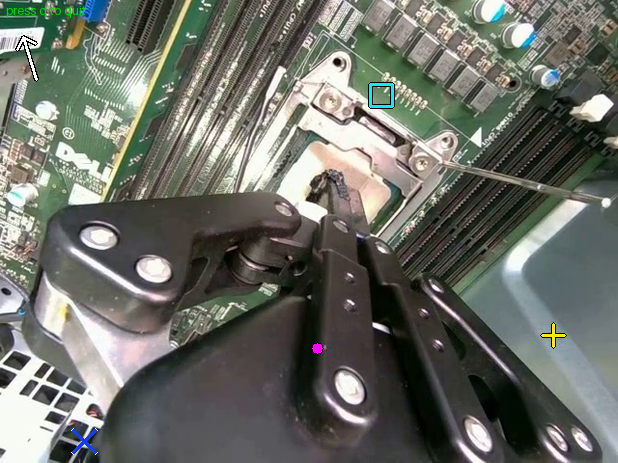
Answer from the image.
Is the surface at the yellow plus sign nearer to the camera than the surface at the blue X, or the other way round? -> surface at the yellow plus sign
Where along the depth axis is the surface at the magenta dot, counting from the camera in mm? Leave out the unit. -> 69
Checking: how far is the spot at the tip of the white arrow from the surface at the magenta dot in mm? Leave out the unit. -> 128
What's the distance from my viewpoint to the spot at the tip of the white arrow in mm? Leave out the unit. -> 115
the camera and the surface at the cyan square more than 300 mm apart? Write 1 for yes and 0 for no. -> 0
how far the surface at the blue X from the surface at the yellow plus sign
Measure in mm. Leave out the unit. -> 263
